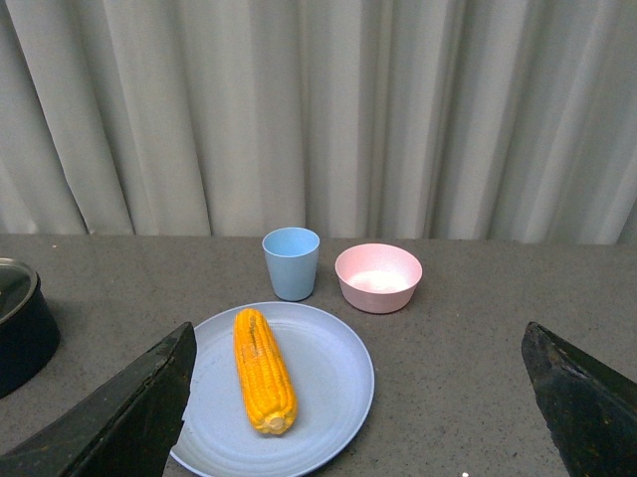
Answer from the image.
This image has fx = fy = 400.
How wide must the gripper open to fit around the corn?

Approximately 4.6 centimeters.

